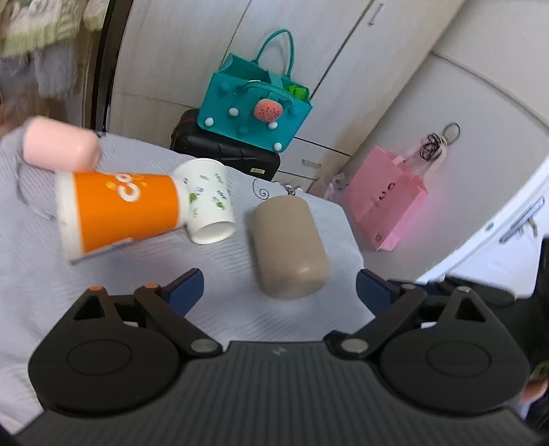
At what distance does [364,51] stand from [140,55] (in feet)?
2.584

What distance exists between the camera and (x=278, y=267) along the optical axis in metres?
0.260

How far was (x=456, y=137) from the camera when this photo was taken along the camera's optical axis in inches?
27.15

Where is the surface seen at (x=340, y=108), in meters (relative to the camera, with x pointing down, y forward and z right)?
(-0.423, 0.965, 0.258)

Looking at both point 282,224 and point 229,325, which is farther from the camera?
point 282,224

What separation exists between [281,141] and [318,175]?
48.6cm

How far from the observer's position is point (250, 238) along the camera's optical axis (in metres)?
0.335

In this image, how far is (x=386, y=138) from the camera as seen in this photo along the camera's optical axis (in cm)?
101.5

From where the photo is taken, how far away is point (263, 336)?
9.91 inches

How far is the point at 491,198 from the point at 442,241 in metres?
0.216

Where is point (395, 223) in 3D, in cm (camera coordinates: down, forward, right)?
(4.0, 78.2, 39.0)

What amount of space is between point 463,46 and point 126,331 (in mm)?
1198

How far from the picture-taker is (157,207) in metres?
0.230

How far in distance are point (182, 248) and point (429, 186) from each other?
814 mm

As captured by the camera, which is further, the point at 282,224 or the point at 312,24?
the point at 312,24

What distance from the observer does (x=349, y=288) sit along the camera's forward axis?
1.186 feet

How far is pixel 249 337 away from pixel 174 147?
649mm

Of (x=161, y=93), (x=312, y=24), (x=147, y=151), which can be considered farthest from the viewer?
(x=161, y=93)

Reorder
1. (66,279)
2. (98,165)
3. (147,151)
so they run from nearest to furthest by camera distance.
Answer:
1. (66,279)
2. (98,165)
3. (147,151)

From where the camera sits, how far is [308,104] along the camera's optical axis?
69.8cm

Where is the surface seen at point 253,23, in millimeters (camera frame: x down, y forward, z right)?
(-594, 645, -77)

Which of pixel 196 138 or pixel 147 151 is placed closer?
pixel 147 151

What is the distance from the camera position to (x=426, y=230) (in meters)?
0.748
